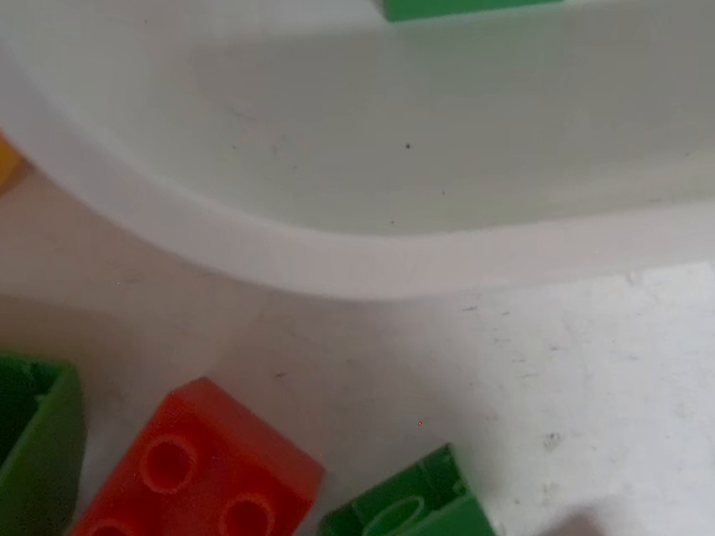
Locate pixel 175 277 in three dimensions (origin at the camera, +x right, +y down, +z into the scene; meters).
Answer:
(-0.037, 0.002, 0.123)

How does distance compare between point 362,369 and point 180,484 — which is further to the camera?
point 362,369

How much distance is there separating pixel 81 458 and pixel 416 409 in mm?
68

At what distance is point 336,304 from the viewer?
12.1 cm

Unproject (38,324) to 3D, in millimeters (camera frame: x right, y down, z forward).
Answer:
(-64, 11, 124)

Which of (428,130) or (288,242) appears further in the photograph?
(428,130)

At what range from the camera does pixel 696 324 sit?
0.12 m

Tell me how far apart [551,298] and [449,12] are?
0.06m

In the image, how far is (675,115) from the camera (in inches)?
4.54

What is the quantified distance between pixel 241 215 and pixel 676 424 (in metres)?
0.11

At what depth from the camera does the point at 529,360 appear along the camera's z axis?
0.388 ft

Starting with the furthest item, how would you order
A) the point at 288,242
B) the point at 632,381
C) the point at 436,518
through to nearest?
the point at 632,381, the point at 436,518, the point at 288,242

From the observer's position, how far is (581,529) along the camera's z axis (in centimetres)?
11.6

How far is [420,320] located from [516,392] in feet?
0.08

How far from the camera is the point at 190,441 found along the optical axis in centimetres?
10.0

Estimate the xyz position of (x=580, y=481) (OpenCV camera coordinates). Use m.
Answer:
(0.049, 0.044, 0.117)

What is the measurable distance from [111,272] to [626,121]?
0.367ft

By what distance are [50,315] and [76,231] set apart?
17 millimetres

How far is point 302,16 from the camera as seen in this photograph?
12.0 cm

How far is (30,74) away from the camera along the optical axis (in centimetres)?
5.7

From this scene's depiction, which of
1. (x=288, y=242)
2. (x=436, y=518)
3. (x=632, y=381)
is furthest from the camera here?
(x=632, y=381)

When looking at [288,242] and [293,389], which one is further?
[293,389]

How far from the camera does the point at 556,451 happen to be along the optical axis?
0.12m
